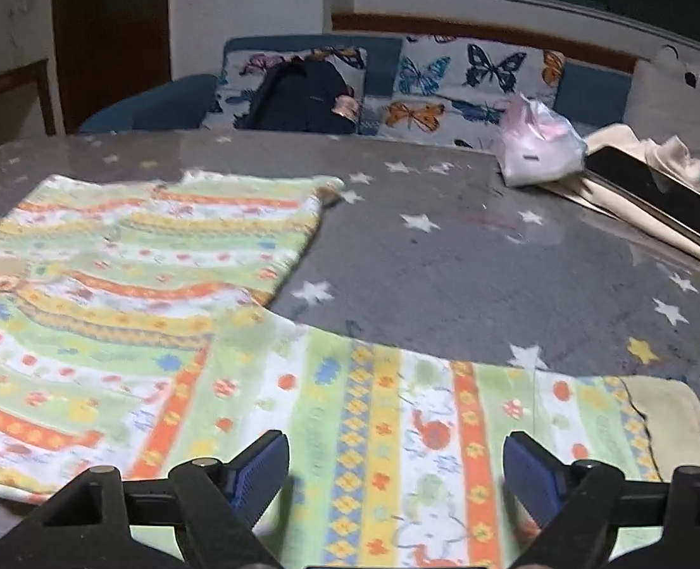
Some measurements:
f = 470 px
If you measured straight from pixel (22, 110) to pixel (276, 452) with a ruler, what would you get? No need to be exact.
approx. 3332 millimeters

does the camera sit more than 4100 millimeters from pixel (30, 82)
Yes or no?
no

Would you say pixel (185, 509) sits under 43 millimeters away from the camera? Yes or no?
no

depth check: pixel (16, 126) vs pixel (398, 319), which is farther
pixel (16, 126)

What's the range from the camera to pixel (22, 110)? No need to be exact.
approx. 2372 millimeters

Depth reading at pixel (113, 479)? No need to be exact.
approx. 81 millimeters

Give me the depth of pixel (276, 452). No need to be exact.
approx. 122 millimeters

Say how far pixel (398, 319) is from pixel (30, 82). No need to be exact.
approx. 2999 millimeters

